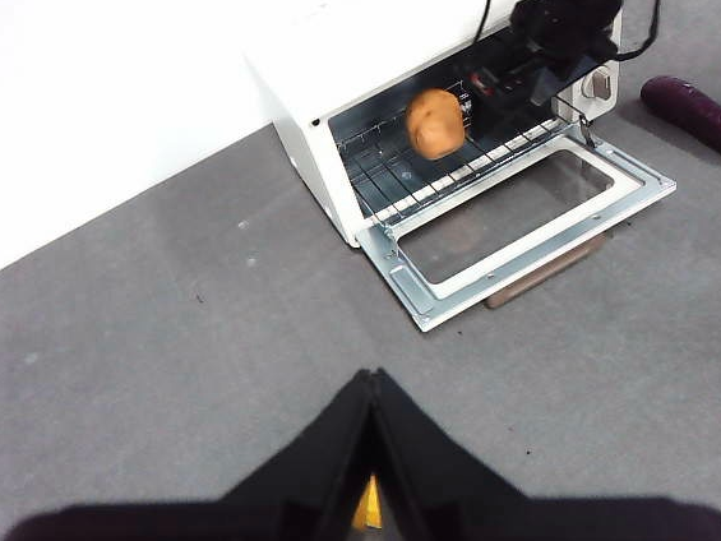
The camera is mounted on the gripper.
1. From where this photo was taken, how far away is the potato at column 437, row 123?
0.589 meters.
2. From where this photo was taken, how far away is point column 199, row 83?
0.828 meters.
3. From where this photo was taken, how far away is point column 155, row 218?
0.833 meters.
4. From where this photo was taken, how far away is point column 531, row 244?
0.563 meters.
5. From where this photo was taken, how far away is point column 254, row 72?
0.640 meters.
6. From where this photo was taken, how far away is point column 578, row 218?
0.567 meters.
